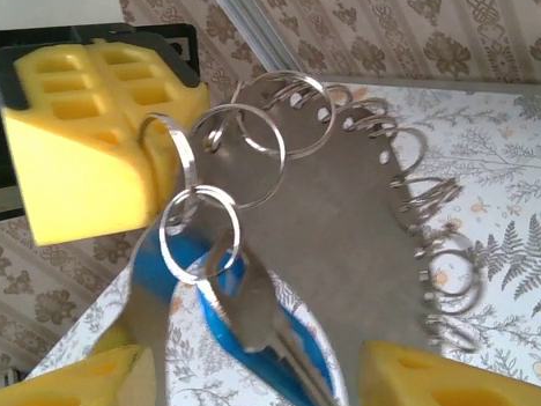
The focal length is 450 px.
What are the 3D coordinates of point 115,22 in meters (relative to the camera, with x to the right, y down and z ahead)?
(-0.052, -0.061, 0.148)

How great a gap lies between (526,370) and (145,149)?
33.6 centimetres

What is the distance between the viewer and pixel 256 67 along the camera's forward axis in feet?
2.814

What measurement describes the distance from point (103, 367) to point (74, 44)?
0.310 ft

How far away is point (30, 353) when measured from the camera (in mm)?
769

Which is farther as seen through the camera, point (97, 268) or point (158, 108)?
point (97, 268)

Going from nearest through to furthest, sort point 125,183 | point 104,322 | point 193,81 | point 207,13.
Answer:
point 125,183
point 193,81
point 104,322
point 207,13

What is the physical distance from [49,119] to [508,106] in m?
0.508

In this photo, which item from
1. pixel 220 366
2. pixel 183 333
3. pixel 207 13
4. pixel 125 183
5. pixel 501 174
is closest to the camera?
pixel 125 183

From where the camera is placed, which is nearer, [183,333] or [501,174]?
[501,174]

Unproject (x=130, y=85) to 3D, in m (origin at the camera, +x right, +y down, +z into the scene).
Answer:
(-0.037, -0.031, 0.116)

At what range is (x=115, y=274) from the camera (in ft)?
2.677

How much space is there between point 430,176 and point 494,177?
6.5cm

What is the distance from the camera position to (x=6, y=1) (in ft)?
0.451

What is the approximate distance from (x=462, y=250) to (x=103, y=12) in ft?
1.198

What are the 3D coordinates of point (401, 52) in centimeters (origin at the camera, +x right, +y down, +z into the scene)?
(18.4, -21.1, 63.6)

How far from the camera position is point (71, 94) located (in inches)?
4.26

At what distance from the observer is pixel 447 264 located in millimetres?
415

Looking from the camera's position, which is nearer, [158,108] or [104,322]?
[158,108]

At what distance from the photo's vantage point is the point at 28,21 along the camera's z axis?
145mm

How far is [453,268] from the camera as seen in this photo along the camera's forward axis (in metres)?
0.408

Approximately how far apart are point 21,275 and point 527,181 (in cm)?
73.1

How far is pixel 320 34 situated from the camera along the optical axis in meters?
0.734
